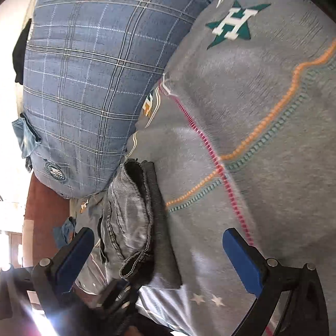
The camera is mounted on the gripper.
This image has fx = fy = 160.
The nearer to the camera, of the grey patterned bedspread at column 270, row 116 and the big blue plaid pillow at column 82, row 90, is the grey patterned bedspread.
Along the camera's viewing axis, the point at column 239, row 210 is 4 in out.
The segment joining the big blue plaid pillow at column 82, row 90 and the point at column 191, row 181 has a length of 13 in.
The depth at the point at column 84, row 209 is 27 in.
For the point at column 64, row 134 versus the point at column 259, row 92, closer to the camera is the point at column 259, row 92.
The distance between the lens and the point at column 191, row 181 is 7 in.
The distance between the lens and the point at column 221, row 114 is 6 in.
Measured from the camera, the point at column 258, row 90 is 4 in away.
